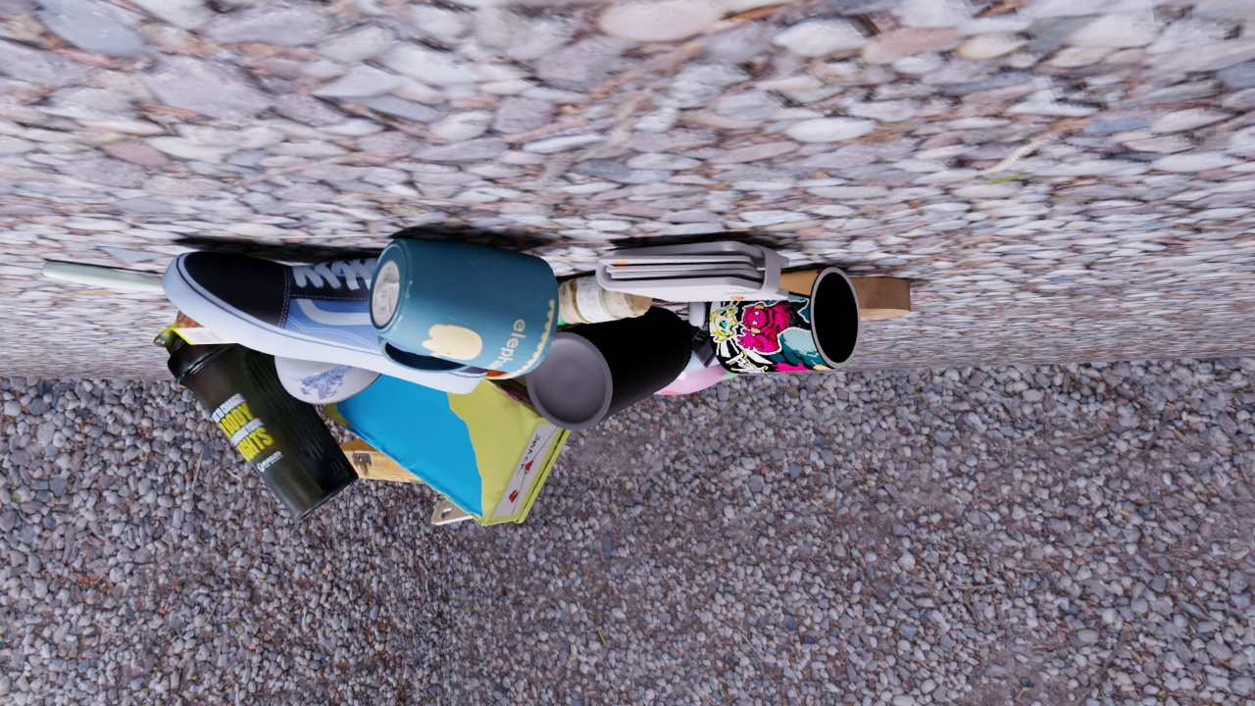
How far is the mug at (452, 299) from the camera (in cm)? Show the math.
Edges: (371, 284), (557, 326)
Physical size across the line of sight ~ 12.7 cm
Size in pixels = sqrt((557 - 371)**2 + (326 - 284)**2) = 191 px
Focal length ~ 900 px
Depth = focal length * physical size / size in pixels = 900 * 12.7 / 191 = 59.8 cm
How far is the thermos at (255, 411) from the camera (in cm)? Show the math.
Edges: (168, 328), (319, 506)
Physical size across the line of sight ~ 22.5 cm
Size in pixels = sqrt((319 - 168)**2 + (506 - 328)**2) = 233 px
Depth = focal length * physical size / size in pixels = 900 * 22.5 / 233 = 86.9 cm
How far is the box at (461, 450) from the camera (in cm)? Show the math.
Edges: (348, 398), (523, 520)
Physical size across the line of sight ~ 20.5 cm
Size in pixels = sqrt((523 - 348)**2 + (520 - 398)**2) = 213 px
Depth = focal length * physical size / size in pixels = 900 * 20.5 / 213 = 86.6 cm
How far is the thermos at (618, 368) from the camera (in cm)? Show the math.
Edges: (530, 400), (686, 322)
Physical size across the line of sight ~ 16.4 cm
Size in pixels = sqrt((686 - 530)**2 + (400 - 322)**2) = 174 px
Depth = focal length * physical size / size in pixels = 900 * 16.4 / 174 = 84.8 cm
